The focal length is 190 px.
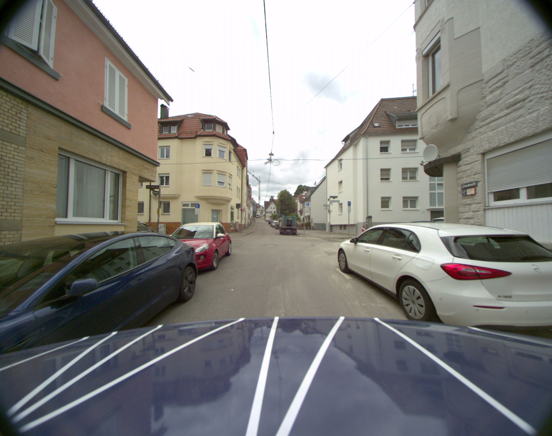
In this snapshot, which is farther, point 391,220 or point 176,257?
point 391,220

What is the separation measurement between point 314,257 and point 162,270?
659cm

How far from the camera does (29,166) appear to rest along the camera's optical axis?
4.46 metres

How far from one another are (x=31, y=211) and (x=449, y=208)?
11398 millimetres

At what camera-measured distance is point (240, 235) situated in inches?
855

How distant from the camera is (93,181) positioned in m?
6.42

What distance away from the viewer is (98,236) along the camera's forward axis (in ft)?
20.4

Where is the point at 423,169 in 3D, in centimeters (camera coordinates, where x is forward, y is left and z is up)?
(650, -491, 168)

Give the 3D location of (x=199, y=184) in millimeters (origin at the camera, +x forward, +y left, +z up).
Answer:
(20398, 8164, 3782)

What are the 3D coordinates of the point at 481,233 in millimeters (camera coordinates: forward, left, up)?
(5425, -5720, -362)

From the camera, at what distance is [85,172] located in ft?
20.2

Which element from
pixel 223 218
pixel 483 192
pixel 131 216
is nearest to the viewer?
pixel 483 192

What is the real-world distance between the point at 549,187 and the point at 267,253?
848 centimetres

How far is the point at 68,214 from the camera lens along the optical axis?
552 cm

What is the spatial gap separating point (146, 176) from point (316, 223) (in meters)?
31.3

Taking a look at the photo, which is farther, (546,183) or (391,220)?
(391,220)

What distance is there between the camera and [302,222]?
4251 cm

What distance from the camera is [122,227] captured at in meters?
7.17

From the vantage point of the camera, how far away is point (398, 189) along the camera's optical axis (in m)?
18.5

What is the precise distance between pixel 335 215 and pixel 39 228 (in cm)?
2495

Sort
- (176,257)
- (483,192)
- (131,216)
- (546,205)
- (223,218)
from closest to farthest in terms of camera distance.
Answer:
(176,257), (546,205), (483,192), (131,216), (223,218)

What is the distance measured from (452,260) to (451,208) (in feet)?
16.7
